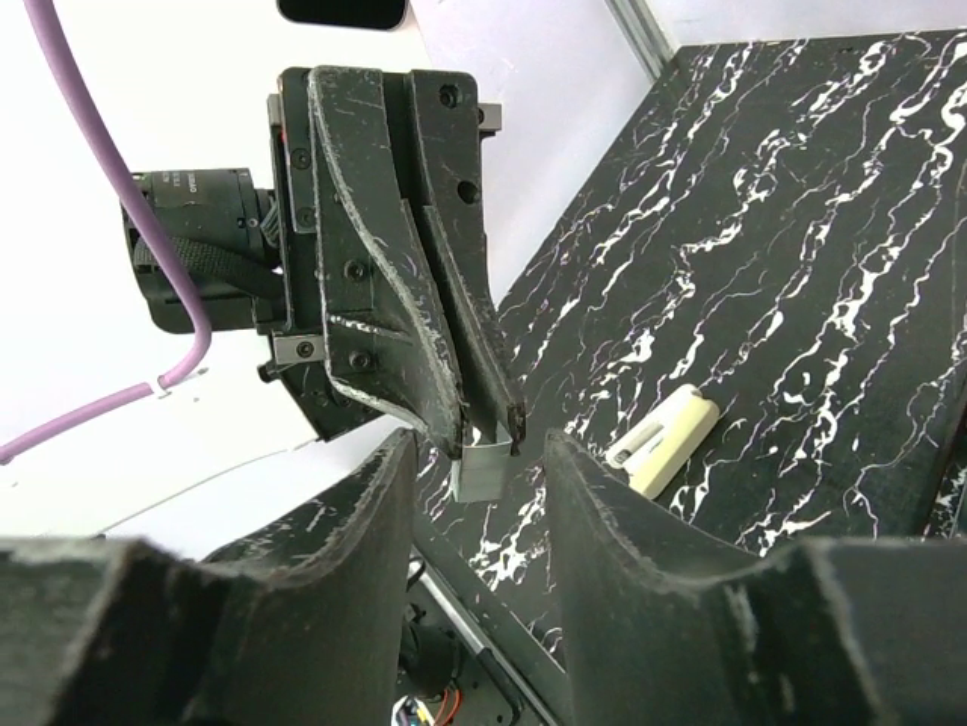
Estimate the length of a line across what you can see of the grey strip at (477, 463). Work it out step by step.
Real size ≈ 1.4 cm
Endpoints: (453, 460), (507, 467)
Size in pixels = √((507 - 453)² + (467 - 460)²) = 54 px
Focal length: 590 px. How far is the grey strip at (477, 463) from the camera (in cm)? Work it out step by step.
Depth = focal length · real size / size in pixels = 590 · 1.4 / 54 = 15.3 cm
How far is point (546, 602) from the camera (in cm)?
55.1
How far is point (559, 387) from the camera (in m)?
0.661
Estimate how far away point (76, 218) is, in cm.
55.8
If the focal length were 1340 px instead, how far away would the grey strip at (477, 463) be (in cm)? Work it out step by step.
Depth = focal length · real size / size in pixels = 1340 · 1.4 / 54 = 34.7 cm
